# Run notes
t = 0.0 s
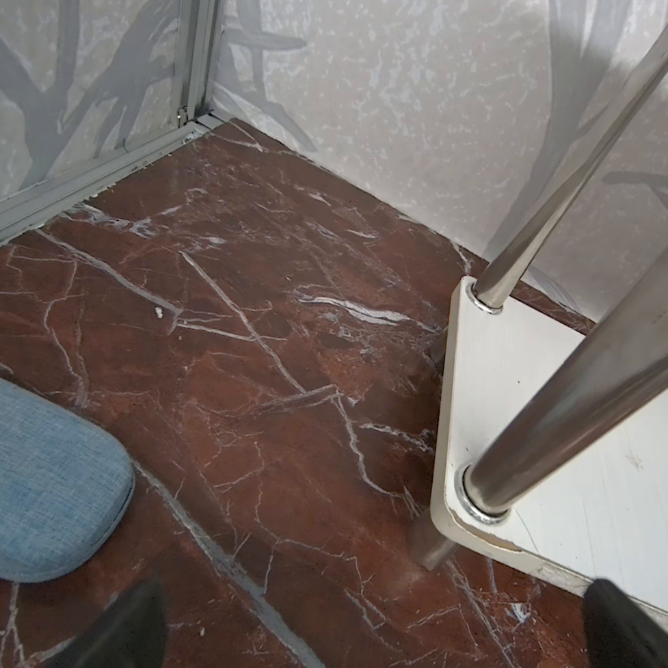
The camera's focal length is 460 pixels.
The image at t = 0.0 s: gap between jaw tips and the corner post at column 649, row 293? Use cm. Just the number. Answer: 12.4
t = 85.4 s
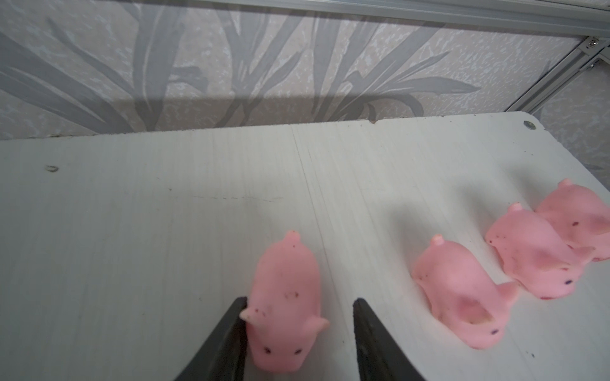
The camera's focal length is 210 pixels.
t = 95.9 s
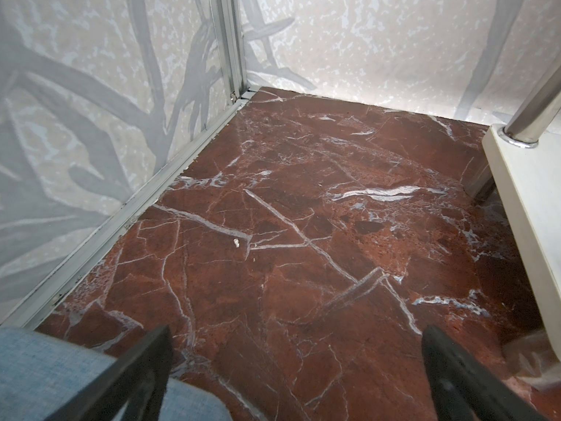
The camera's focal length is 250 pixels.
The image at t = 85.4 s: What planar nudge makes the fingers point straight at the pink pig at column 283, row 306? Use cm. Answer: left 0.7 and up 1.6
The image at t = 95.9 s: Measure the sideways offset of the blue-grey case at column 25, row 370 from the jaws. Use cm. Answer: left 13.4
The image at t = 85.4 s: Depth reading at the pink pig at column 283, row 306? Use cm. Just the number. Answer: 7.9
